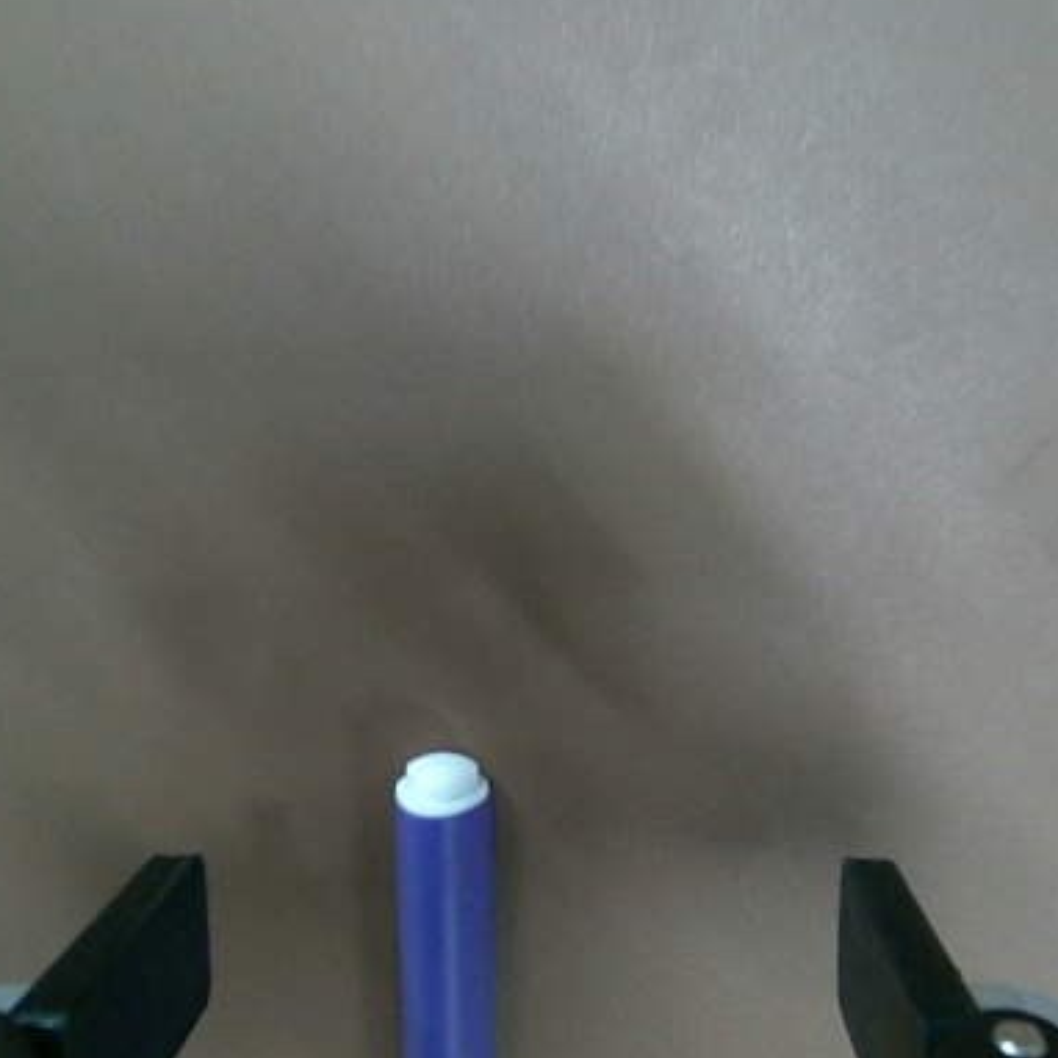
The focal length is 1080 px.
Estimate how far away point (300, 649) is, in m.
0.176
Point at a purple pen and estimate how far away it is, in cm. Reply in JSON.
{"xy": [438, 796], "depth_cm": 17.4}
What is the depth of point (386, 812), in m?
0.180
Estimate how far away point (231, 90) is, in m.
0.162
